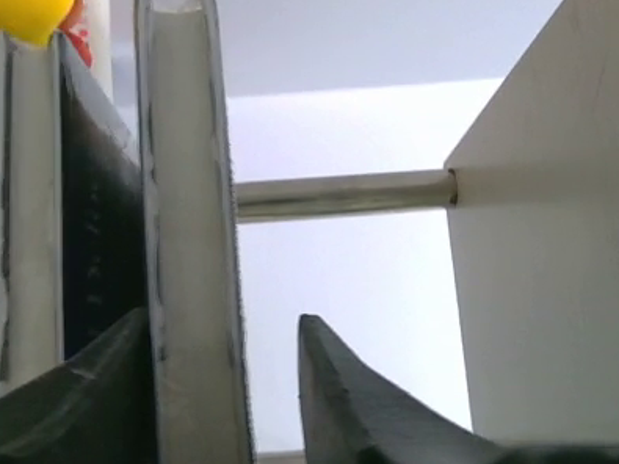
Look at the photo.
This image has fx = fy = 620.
How much more distant from the viewpoint is the point at 409,279 than the point at 60,155 in cm? Round it.
Answer: Around 66 cm
How much more distant from the viewpoint is the point at 94,237 than the point at 188,76 in cm? Round it.
Answer: Around 4 cm
How much more distant from the viewpoint is the point at 386,298 than the point at 196,336 in cm? Round it.
Answer: Around 69 cm
Can you tell how far the point at 369,268 is from the camera in cm? Round it.
Answer: Around 80 cm
